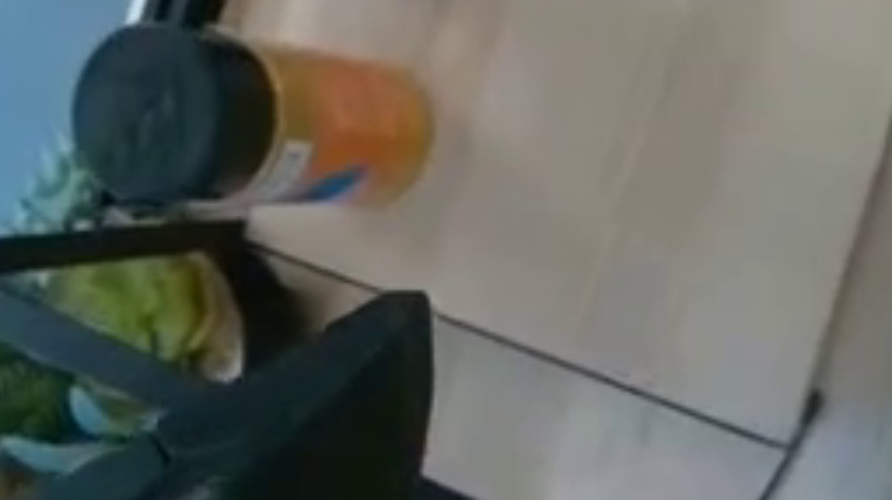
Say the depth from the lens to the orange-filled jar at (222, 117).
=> 27 cm.
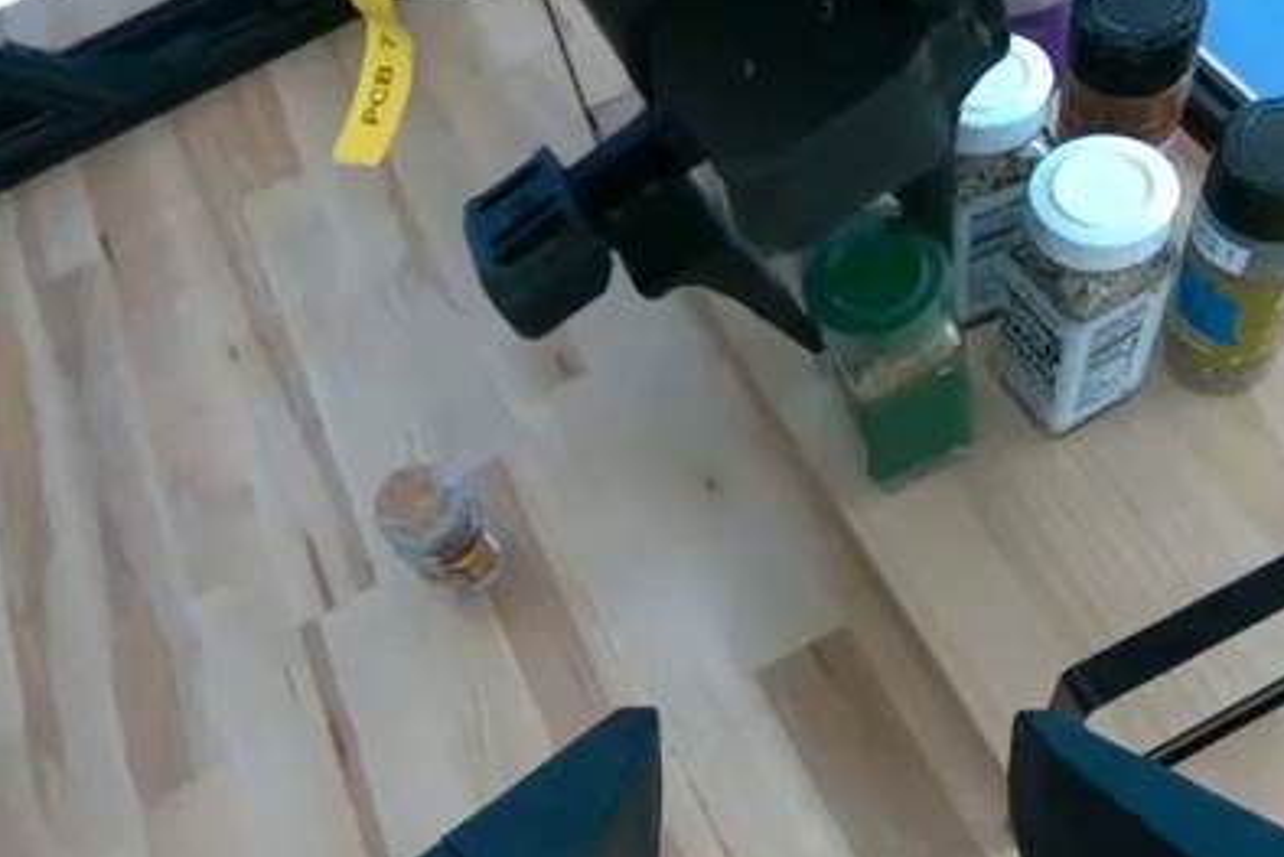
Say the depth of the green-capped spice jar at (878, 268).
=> 32 cm.
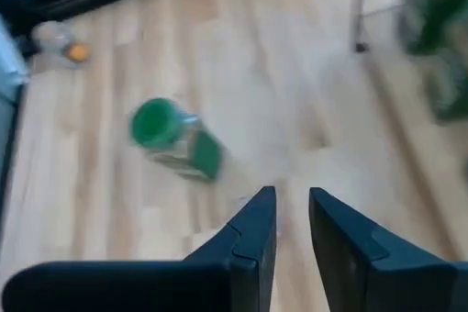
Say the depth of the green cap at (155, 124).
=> 24 cm.
